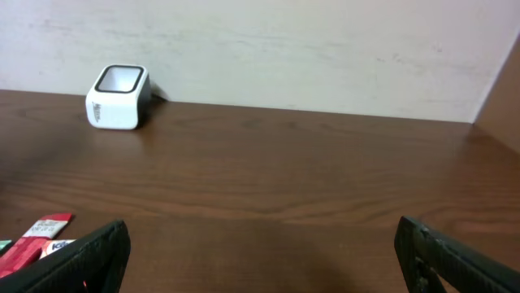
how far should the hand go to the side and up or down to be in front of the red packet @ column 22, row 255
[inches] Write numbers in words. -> nine inches to the left, five inches down
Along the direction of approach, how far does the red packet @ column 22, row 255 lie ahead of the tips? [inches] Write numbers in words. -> four inches
